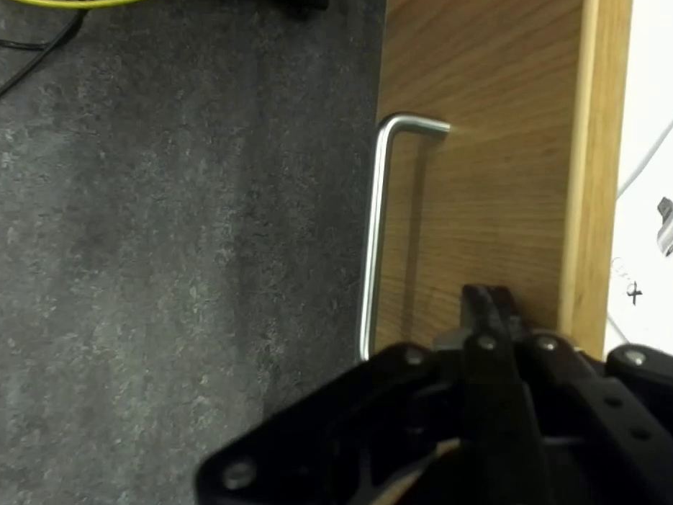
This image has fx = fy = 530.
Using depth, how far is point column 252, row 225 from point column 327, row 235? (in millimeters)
144 mm

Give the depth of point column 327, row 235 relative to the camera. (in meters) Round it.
1.02 m

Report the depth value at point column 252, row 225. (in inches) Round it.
38 in

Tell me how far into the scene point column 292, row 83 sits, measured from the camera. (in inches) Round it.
39 in

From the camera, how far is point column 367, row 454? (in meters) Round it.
0.11 m

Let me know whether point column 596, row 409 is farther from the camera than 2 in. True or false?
true

